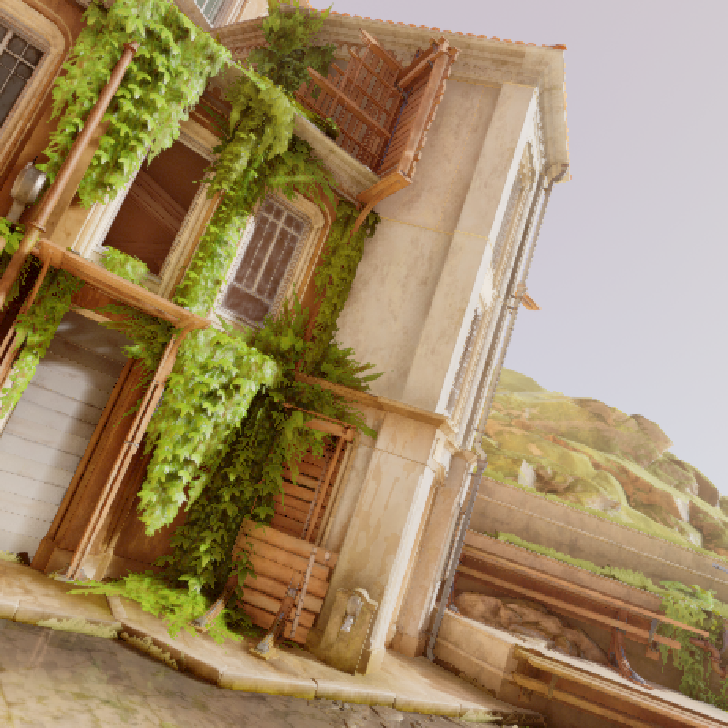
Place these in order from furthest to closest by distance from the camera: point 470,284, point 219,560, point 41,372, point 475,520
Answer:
point 475,520 > point 470,284 > point 219,560 > point 41,372

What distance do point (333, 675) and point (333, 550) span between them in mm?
1941

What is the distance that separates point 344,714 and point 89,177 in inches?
349

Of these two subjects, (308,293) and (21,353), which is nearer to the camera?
(21,353)

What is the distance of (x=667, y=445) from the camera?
2649cm

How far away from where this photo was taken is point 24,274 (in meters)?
7.07

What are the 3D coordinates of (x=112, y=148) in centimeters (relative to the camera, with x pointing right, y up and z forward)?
(-407, 346, 805)

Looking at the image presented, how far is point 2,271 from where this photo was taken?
6.96m

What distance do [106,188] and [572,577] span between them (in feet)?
43.9

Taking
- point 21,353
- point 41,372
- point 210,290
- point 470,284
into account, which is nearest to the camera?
point 21,353

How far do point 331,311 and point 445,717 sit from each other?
24.4ft

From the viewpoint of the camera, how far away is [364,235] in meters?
10.8

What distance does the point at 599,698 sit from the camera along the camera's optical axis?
9624 millimetres

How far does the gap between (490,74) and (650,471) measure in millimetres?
21309

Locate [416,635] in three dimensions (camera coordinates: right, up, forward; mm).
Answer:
(1098, -5769, 10518)

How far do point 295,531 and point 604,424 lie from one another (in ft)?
73.8

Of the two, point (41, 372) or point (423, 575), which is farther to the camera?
point (423, 575)

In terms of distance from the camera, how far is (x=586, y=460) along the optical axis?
22.9 m

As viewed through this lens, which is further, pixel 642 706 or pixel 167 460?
pixel 642 706

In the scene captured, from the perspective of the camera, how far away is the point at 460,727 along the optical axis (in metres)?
7.96

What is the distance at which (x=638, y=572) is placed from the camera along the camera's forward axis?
14135 mm

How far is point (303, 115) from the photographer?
9738 millimetres

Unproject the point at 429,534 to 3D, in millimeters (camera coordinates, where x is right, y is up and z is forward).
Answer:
(1424, -3803, 11120)
